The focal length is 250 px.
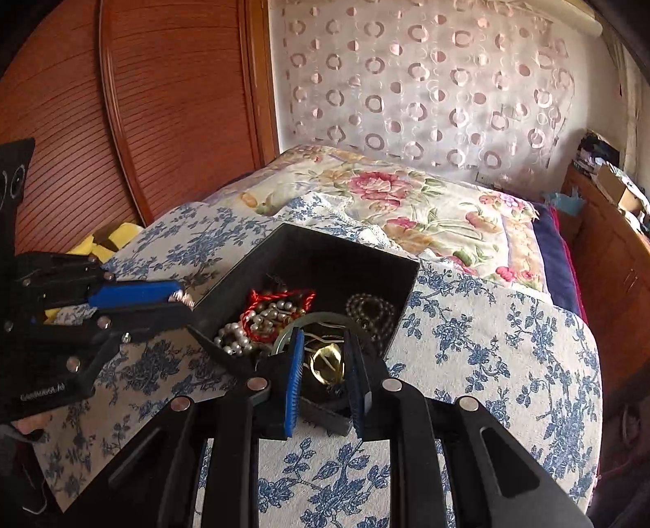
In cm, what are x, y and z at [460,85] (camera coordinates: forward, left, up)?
(124.3, -94.4, 126.3)

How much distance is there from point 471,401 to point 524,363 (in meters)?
0.17

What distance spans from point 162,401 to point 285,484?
120 mm

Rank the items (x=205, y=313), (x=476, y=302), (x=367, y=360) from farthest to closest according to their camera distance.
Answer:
(x=476, y=302) → (x=205, y=313) → (x=367, y=360)

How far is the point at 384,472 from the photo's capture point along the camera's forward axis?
0.393 ft

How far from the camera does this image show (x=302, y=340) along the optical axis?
0.356ft

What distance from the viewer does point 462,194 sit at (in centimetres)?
99.5

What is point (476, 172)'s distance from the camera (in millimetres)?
1604

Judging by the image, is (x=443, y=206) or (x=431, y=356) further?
(x=443, y=206)

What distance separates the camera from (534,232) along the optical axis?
796 millimetres

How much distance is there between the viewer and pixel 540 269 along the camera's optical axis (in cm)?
63.9

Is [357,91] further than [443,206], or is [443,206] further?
[357,91]

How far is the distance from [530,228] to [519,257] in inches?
11.18

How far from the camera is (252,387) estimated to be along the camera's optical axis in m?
0.07

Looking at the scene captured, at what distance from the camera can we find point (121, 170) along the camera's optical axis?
62.1cm

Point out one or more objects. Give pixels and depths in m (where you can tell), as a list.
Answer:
- bedspread (489, 346): 0.183 m
- dark bead bracelet (370, 307)
- gold ring (327, 362)
- wooden headboard (161, 100): 0.637 m
- black open box (252, 264): 0.203 m
- floral quilt (387, 203): 0.937 m

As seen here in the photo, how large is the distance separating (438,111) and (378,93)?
0.46 metres

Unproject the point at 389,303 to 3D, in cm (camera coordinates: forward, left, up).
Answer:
(21.3, -5.6, -3.4)
